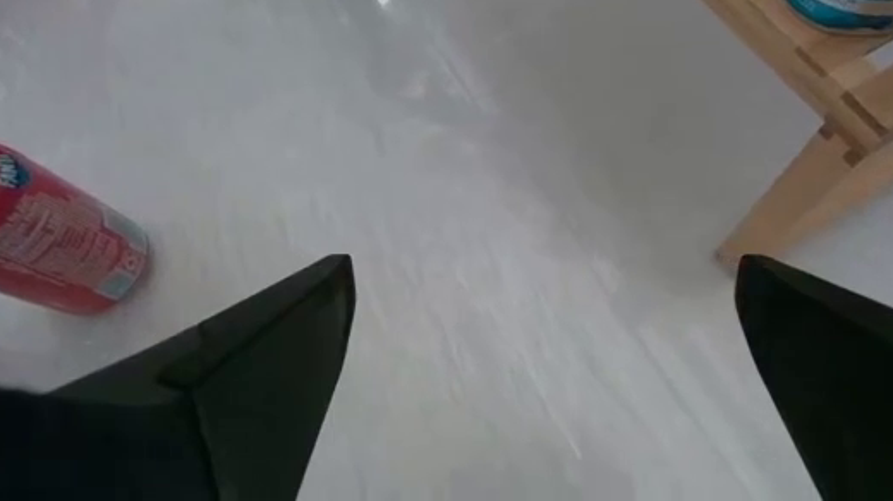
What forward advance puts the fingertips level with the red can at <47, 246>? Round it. 6 in
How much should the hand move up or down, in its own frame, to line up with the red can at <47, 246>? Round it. 3 in down
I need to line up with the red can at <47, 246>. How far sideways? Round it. 10 in left
